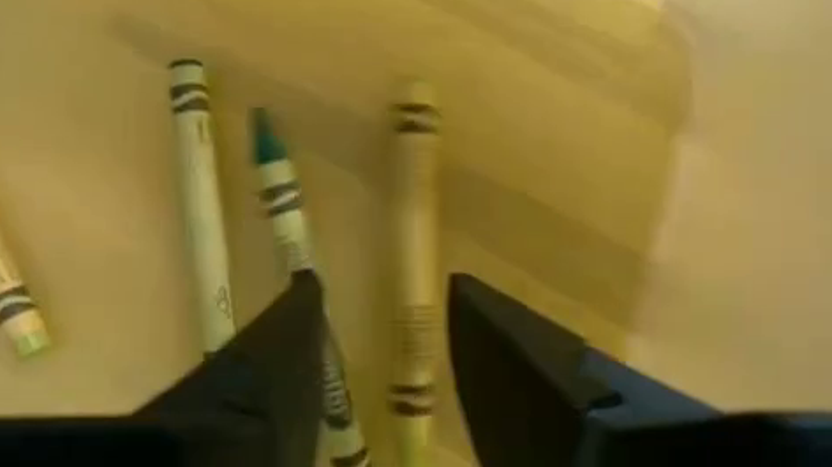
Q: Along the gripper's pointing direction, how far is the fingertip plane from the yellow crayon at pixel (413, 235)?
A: approximately 2.6 centimeters
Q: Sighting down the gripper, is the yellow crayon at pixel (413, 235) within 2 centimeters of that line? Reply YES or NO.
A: YES
